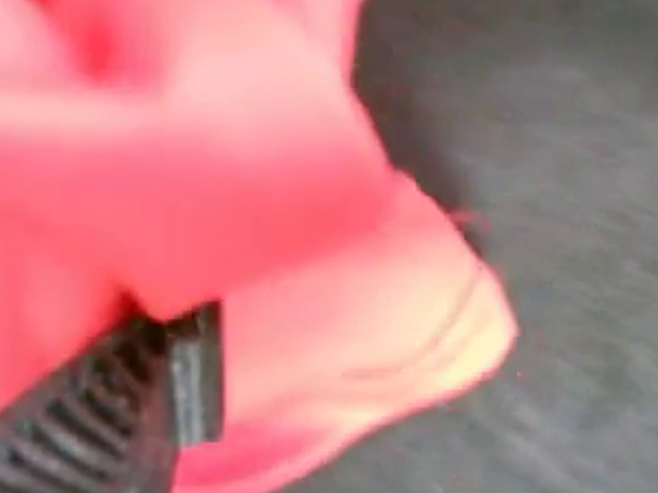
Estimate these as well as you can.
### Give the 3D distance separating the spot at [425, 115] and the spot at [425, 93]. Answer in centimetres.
0.4 cm

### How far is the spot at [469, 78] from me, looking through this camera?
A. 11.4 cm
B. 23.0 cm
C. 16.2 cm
C. 16.2 cm

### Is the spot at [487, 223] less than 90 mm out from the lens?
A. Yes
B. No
B. No

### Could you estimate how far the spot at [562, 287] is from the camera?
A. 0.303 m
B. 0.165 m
B. 0.165 m

